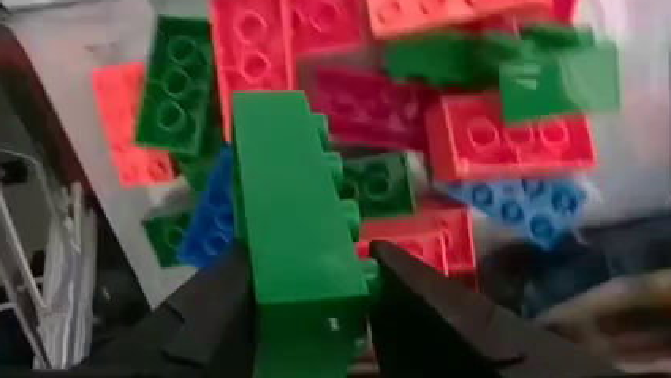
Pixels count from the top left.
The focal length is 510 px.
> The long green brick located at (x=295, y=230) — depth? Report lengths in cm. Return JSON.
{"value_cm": 9.5}
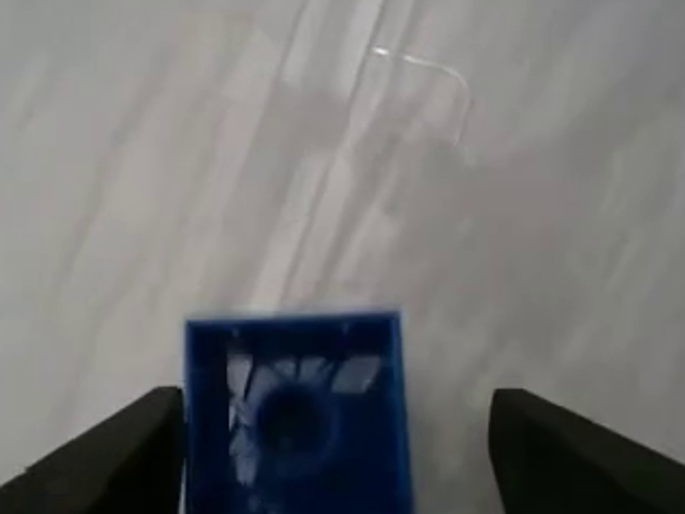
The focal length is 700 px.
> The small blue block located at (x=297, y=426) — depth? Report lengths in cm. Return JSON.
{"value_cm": 10.8}
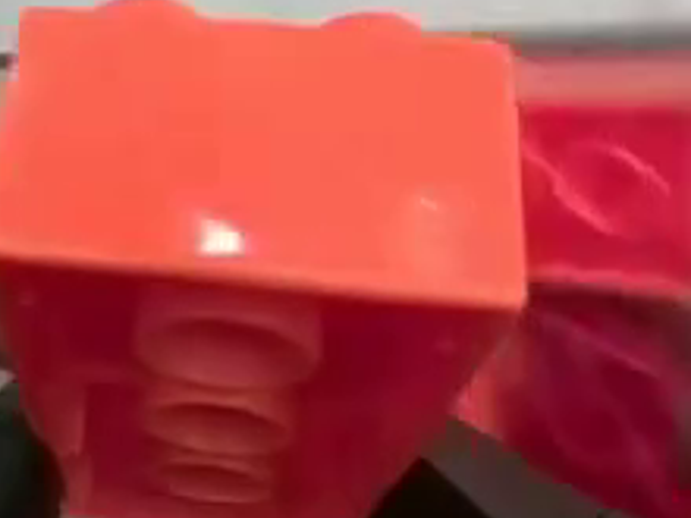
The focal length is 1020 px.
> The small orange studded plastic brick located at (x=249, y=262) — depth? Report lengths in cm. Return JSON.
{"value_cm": 5.7}
